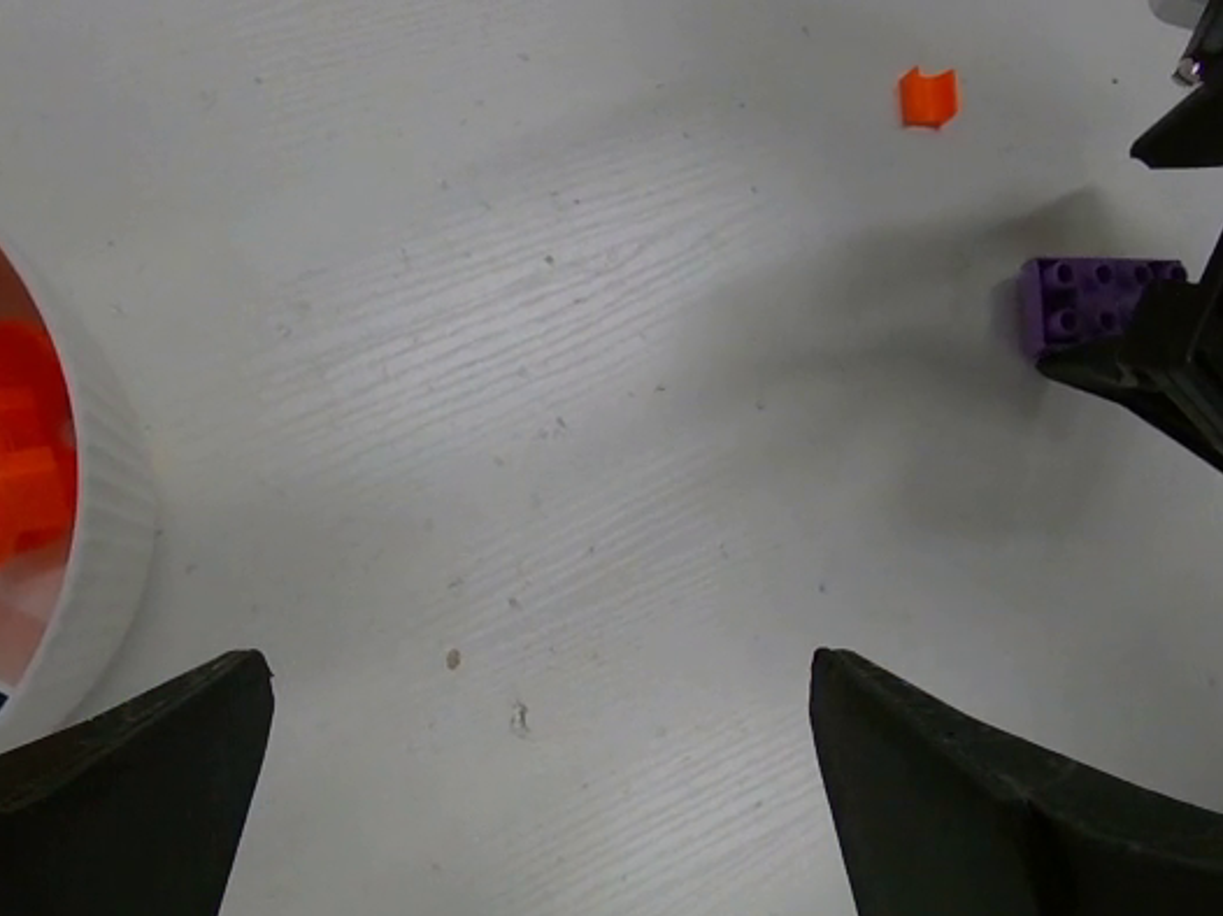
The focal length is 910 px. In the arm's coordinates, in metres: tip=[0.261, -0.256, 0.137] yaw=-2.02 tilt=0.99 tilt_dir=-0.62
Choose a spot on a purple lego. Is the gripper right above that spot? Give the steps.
Purple lego: pixel (1077, 301)
Going straight down, the gripper lands at: (448, 658)
Offset right in the picture ~ 0.211 m
Offset up in the picture ~ 0.120 m
Picture right, in the arm's axes = (cos(yaw), sin(yaw)) = (cos(-2.02), sin(-2.02)) = (-0.434, -0.901)
Picture up, in the arm's axes = (-sin(yaw), cos(yaw)) = (0.901, -0.434)
Move = offset right * picture right + offset up * picture up = 0.211 * (-0.434, -0.901) + 0.120 * (0.901, -0.434) = (0.017, -0.242) m
Target = tip + move = (0.261, -0.256) + (0.017, -0.242) = (0.278, -0.498) m
Distance to move = sqrt(0.017**2 + (-0.242)**2) = 0.243 m
Lined up (within 0.02 m)? 0.243 >= 0.02, so no
